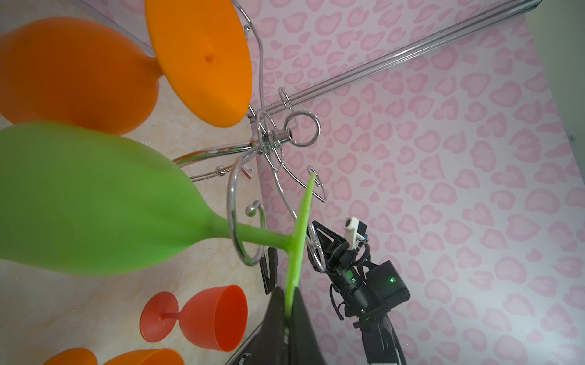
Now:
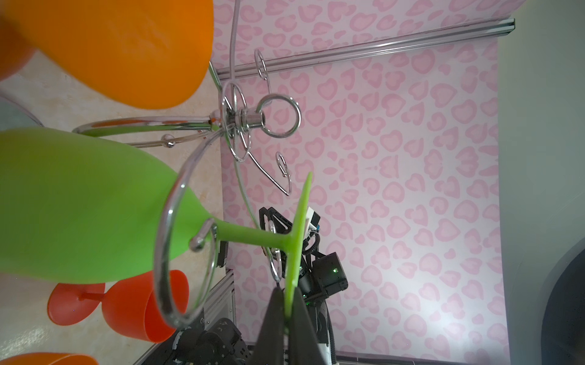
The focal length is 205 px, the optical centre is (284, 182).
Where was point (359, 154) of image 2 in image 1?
[395, 161]
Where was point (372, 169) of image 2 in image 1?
[412, 173]
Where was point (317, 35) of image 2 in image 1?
[331, 64]
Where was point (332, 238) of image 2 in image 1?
[382, 252]
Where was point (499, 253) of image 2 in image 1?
out of view
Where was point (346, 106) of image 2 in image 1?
[372, 119]
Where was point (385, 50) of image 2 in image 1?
[401, 58]
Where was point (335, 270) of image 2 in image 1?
[392, 280]
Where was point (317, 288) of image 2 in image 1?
[375, 301]
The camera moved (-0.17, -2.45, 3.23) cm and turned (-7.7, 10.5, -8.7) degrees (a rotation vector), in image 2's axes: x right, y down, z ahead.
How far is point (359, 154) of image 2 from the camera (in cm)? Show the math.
Match in image 1: (395, 161)
Lens distortion: small
With the camera's turn undone = (395, 161) rotated by (7.7, -10.5, 8.7) degrees = (356, 149)
Parallax in y = 149 - 154 = -5 px, too small to triangulate
Depth ≈ 73.3 cm
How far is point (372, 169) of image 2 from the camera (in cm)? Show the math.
Match in image 1: (412, 173)
Lens distortion: small
With the camera's turn undone = (412, 173) rotated by (7.7, -10.5, 8.7) degrees = (367, 162)
Parallax in y = 162 - 169 = -7 px, too small to triangulate
Depth ≈ 72.6 cm
